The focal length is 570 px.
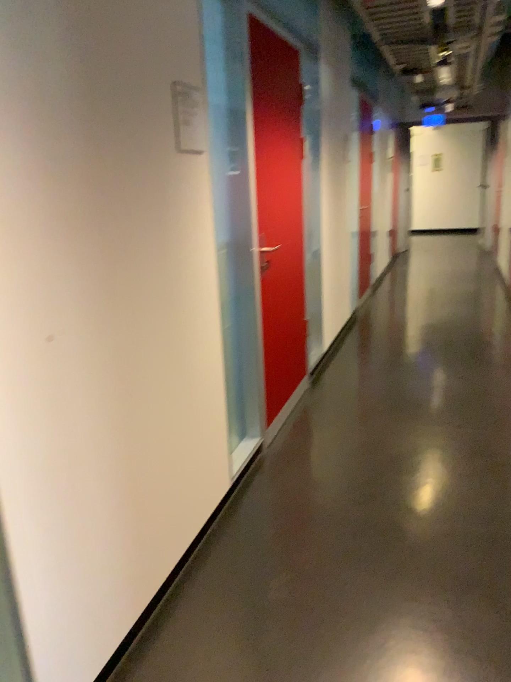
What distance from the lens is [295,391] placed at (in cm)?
344

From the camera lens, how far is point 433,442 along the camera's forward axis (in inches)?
118

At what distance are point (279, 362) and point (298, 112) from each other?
1.42 metres

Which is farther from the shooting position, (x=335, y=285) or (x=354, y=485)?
(x=335, y=285)

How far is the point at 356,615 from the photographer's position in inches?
72.4

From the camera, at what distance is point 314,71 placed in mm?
3379

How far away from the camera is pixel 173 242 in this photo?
73.6 inches

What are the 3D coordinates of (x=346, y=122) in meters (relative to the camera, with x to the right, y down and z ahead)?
(0.71, -1.64, 4.41)

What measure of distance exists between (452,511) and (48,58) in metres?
2.18

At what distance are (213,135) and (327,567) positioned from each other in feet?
5.45

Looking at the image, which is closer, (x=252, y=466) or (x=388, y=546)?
(x=388, y=546)

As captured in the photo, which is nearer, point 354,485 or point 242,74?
point 242,74

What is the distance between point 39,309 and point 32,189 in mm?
261

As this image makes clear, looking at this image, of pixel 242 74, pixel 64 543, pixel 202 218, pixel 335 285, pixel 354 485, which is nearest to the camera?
pixel 64 543

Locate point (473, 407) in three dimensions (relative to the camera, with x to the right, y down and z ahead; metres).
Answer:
(1.33, 0.45, 3.42)

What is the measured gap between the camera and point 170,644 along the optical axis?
5.78 ft

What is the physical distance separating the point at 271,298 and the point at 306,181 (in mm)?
1021

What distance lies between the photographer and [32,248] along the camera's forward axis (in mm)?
1235

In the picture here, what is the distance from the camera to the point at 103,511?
156cm

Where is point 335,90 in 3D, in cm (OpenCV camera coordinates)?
(58, -175, 408)

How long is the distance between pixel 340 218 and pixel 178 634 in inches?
133

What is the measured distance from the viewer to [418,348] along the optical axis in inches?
182

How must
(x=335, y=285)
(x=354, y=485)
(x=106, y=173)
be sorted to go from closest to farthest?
(x=106, y=173) < (x=354, y=485) < (x=335, y=285)
